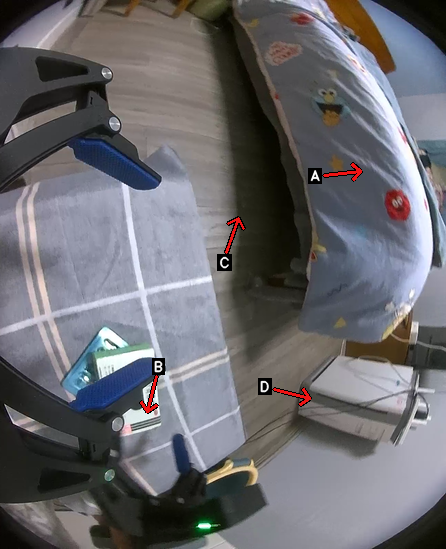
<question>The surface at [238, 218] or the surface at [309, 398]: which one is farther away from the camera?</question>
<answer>surface at [309, 398]</answer>
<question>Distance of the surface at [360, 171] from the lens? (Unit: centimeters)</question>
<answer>38.7</answer>
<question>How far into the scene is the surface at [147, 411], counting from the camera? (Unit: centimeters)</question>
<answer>21.7</answer>
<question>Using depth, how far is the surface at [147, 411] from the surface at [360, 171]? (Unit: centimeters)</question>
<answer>63.6</answer>
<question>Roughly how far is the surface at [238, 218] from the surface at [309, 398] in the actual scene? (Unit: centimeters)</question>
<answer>91.9</answer>
